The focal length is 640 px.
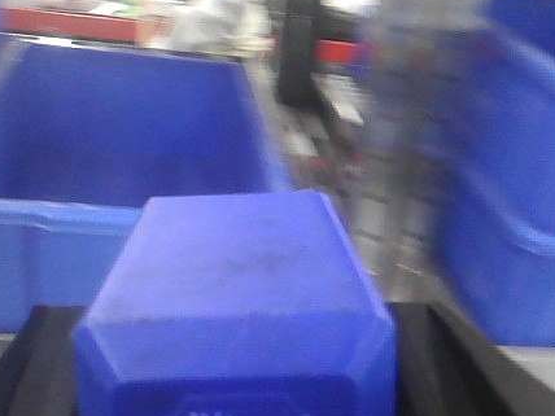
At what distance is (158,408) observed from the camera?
76mm

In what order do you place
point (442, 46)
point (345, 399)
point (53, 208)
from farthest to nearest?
1. point (442, 46)
2. point (53, 208)
3. point (345, 399)

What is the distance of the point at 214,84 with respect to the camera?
3.506 ft

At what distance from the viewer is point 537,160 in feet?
2.259

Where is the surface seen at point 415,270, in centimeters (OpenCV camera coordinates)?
(17.4, 7.8, 83.5)

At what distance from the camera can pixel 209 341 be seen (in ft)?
0.260

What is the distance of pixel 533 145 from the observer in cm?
69.2

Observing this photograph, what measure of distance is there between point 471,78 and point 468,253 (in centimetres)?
21.1

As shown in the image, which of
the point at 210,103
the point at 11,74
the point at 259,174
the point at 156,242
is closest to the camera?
the point at 156,242

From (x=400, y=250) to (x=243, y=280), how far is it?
732 mm

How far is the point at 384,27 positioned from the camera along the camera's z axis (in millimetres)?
695

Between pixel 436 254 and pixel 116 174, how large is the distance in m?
0.504

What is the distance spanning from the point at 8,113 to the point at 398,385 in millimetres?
923

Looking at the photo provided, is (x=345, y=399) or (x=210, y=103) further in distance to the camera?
(x=210, y=103)

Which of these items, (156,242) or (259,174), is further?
(259,174)

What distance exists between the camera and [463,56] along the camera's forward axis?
71.8 cm

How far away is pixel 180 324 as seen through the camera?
8.1 cm

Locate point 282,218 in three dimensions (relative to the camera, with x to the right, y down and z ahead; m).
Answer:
(0.001, 0.002, 0.109)

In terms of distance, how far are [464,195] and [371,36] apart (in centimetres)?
22.8

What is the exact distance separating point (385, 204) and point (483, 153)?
0.422 ft

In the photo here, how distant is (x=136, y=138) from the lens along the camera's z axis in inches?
43.50

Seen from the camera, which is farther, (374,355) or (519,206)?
(519,206)

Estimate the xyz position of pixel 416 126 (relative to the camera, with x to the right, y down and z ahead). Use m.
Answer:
(0.157, -0.093, 0.734)
